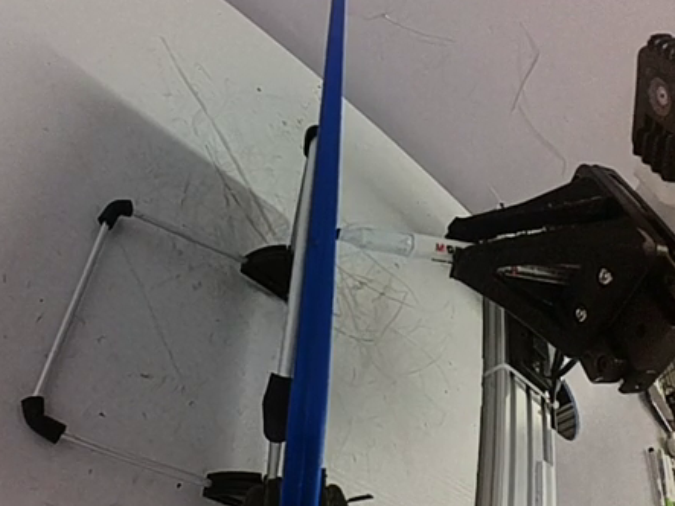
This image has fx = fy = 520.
How far are the spot at (x=107, y=369) and the spot at (x=387, y=413) from each other? Give it in cm. No need to be exact. Spell it out. Twenty-one centimetres
Let me know the depth of the spot at (x=387, y=413). Give it in cm. No need to be exact. Spell it out. Thirty-eight centimetres
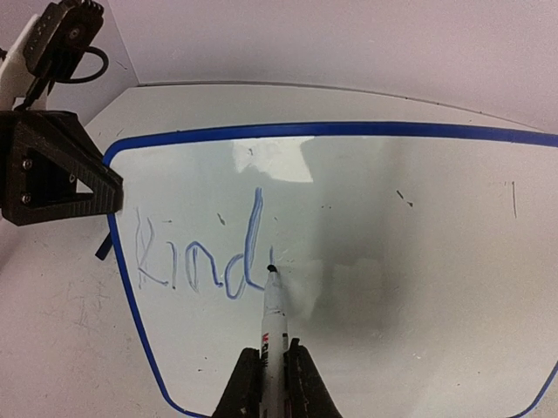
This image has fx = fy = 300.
How far are the spot at (x=301, y=360) and the spot at (x=488, y=100) from each other? Give it in cm. No need to be exact. Spell it out. Fifty-nine centimetres
Let me know the depth of the spot at (x=91, y=386). Give it in cm. No need to be exact. Spell it out. Twenty-four centimetres
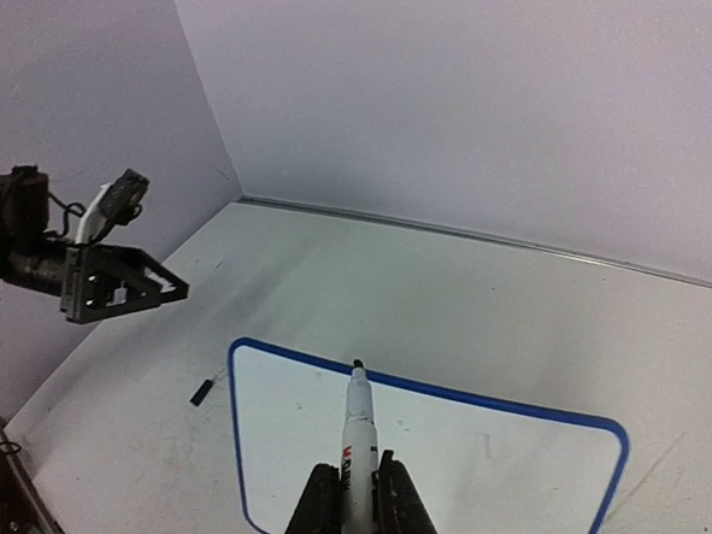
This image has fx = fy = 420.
How far are the spot at (x=119, y=193) and the spot at (x=627, y=216) from each other? Give it in cm. No need to be exact. Spell it out. Sixty-five centimetres
Let me know the depth of the spot at (x=625, y=497). Give it in cm. No need to be exact. Spell it out. Thirty-one centimetres
